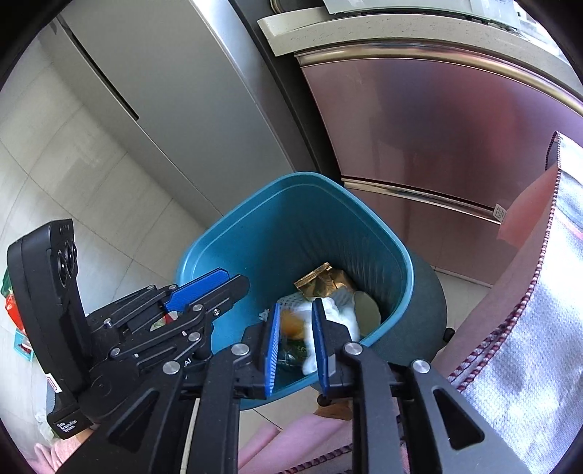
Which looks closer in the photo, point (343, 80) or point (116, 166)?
point (343, 80)

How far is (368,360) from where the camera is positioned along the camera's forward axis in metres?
0.070

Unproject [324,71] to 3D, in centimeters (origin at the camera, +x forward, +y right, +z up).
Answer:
(29.0, 5.4, 31.2)

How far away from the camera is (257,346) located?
8.6cm

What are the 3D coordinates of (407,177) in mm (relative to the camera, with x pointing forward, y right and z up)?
(416, 245, 160)

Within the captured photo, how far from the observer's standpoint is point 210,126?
0.423m

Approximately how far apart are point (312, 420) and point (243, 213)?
0.292 m

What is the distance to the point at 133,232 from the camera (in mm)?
1002

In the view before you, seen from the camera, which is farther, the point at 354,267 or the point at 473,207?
the point at 473,207

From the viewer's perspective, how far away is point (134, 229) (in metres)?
1.004

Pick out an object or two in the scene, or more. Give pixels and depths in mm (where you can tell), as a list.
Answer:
- orange peel (291,324)
- teal trash bin (400,255): 144 mm
- gold wrapper (324,280): 339 mm

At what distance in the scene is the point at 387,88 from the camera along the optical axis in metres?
0.265

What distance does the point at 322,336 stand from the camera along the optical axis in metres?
0.091

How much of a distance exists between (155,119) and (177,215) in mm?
825

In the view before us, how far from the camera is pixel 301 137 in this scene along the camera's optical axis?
44.3 cm

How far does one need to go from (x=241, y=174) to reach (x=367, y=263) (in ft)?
1.498

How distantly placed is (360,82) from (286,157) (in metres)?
0.212

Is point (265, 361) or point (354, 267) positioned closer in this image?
point (265, 361)
